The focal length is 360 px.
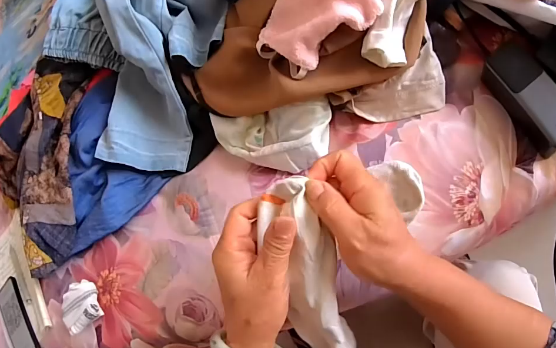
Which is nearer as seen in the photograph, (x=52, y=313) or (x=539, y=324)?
(x=539, y=324)

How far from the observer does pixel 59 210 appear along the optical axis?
0.46 meters

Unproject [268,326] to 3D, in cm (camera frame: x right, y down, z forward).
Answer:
(-0.9, 12.5, 27.7)

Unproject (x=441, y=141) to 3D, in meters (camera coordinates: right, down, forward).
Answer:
(0.175, -0.033, 0.359)

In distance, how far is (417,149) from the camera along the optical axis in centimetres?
36.4

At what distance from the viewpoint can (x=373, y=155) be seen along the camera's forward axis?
1.238ft

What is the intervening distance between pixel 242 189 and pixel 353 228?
7.24 inches

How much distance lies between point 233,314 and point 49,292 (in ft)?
1.33

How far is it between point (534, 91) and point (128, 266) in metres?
0.53

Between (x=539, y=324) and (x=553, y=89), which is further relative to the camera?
(x=553, y=89)

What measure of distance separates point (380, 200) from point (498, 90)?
230mm

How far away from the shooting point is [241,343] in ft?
0.92

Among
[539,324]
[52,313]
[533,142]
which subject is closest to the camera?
[539,324]

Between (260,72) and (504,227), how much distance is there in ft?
1.06

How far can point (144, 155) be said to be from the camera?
468 millimetres

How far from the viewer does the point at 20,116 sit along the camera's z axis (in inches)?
20.71

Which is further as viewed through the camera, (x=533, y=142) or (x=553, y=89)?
(x=533, y=142)

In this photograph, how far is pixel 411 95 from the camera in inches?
14.63

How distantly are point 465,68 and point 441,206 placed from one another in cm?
17.1

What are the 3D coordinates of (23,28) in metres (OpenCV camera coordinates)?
(-0.735, -0.393, 0.779)

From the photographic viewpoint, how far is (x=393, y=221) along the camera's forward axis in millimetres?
265

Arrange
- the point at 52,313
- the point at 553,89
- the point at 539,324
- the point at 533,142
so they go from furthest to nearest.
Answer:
1. the point at 52,313
2. the point at 533,142
3. the point at 553,89
4. the point at 539,324

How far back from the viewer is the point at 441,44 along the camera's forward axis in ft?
1.20
